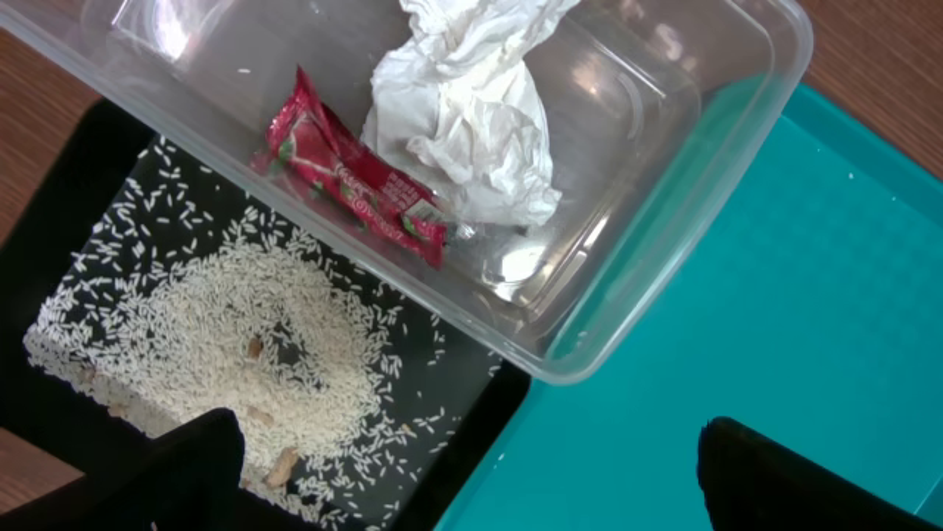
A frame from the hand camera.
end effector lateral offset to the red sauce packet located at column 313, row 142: left 8 centimetres
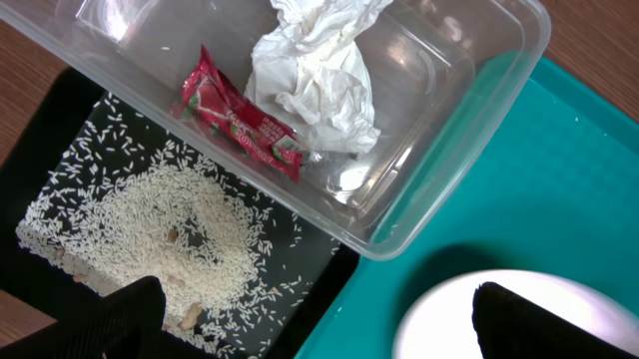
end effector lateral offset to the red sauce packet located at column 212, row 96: left 8 centimetres
